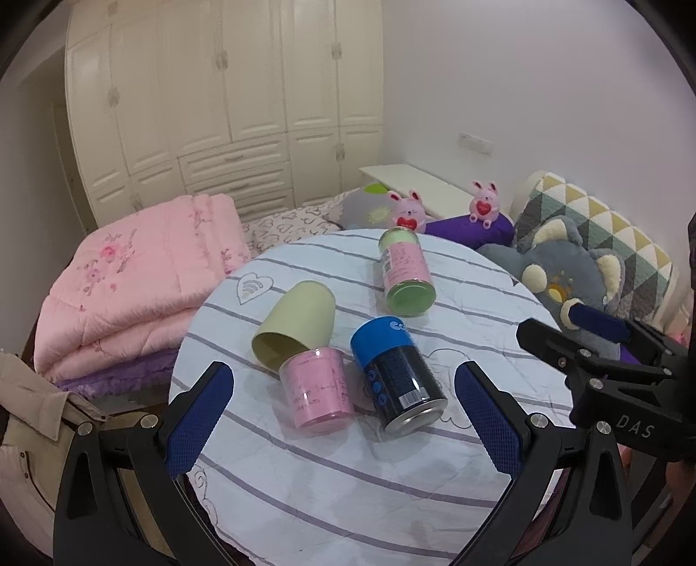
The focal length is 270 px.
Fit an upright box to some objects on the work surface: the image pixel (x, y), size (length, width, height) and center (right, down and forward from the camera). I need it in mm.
- black and blue can: [407, 398], [113, 56, 58], [45, 97, 251] mm
- pink cylindrical container: [313, 381], [66, 58, 60], [-27, 109, 236] mm

